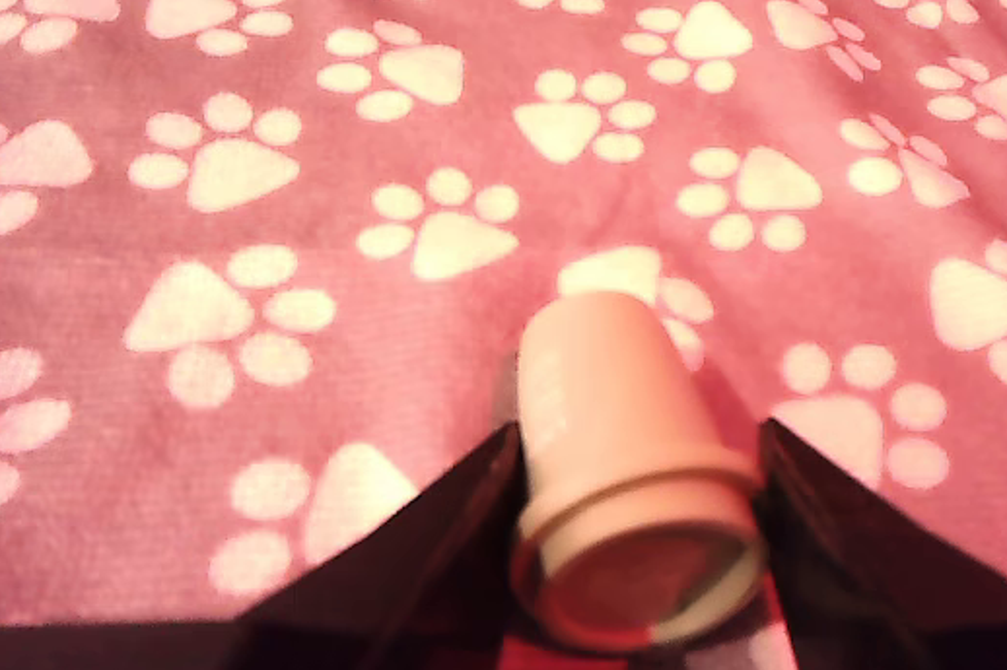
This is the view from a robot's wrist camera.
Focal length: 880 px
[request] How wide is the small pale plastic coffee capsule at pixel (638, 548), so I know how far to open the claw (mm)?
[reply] 30 millimetres
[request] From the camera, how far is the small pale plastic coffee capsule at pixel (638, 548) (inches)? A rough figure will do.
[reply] 4 inches
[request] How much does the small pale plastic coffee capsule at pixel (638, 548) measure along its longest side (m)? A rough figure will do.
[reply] 0.05 metres
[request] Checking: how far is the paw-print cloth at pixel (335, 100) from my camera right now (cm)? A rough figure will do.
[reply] 19 centimetres
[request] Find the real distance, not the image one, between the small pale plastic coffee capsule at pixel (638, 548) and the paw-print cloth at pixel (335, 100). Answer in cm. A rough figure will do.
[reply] 12 centimetres
